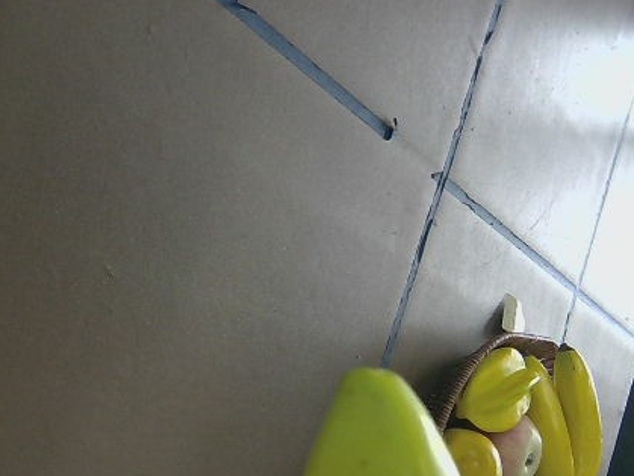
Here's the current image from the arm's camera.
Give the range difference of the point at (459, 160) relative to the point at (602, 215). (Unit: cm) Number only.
-31.9
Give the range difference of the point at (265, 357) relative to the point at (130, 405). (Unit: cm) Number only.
7.9
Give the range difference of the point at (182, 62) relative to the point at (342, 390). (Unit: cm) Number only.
22.6
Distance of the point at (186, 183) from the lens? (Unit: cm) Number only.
39.7
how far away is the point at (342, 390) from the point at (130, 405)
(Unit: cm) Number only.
26.7
